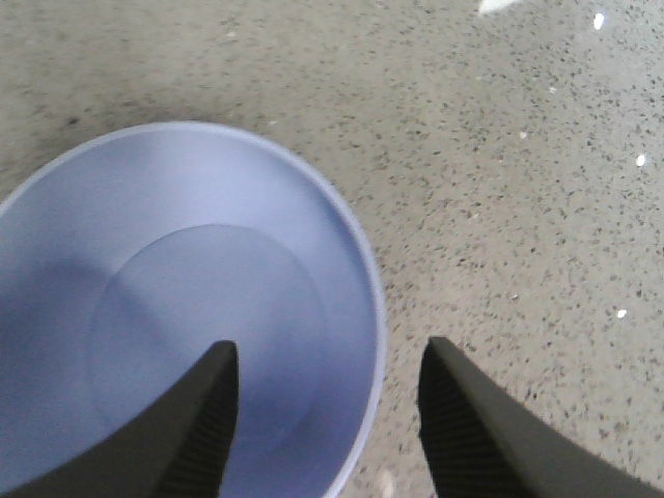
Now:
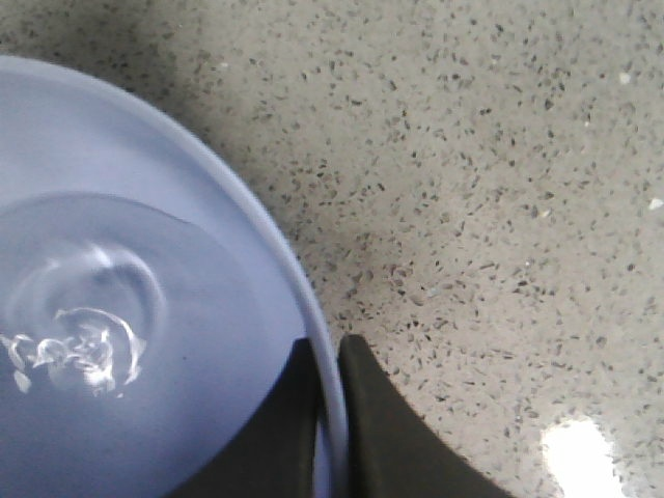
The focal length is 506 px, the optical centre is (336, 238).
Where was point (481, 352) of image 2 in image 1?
[436, 305]
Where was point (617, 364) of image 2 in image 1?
[528, 314]
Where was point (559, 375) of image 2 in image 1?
[489, 320]
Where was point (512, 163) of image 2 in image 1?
[454, 184]
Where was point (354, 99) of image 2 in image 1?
[352, 144]
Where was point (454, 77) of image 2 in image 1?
[416, 132]
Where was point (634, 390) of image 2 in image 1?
[541, 332]
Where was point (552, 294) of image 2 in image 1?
[482, 267]
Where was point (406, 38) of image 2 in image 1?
[385, 109]
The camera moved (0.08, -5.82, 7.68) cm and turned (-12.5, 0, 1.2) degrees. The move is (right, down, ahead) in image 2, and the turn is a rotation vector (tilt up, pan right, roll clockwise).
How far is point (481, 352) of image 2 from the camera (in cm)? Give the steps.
Same point in image 1: (436, 305)
Lens distortion: small
With the camera's turn undone = (436, 305) rotated by (12.5, 0, -1.2) degrees = (436, 192)
Disparity in y = 192 - 352 = -160 px
Pixels from centre = 192 - 238 = -46 px
Depth = (focal length · move down - pixels from centre · move ahead) / disparity = (506 · (-5.82) - (-46) · 7.68) / (-160) = (-2944.92 - (-353.28)) / (-160) = -2591.64 / (-160) = 16.2 cm
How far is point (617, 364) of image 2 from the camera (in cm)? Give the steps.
Same point in image 1: (528, 314)
Lens distortion: small
With the camera's turn undone = (528, 314) rotated by (12.5, 0, -1.2) degrees = (527, 199)
Disparity in y = 199 - 364 = -165 px
Pixels from centre = 199 - 238 = -39 px
Depth = (focal length · move down - pixels from centre · move ahead) / disparity = (506 · (-5.82) - (-39) · 7.68) / (-165) = (-2944.92 - (-299.52)) / (-165) = -2645.4 / (-165) = 16.0 cm
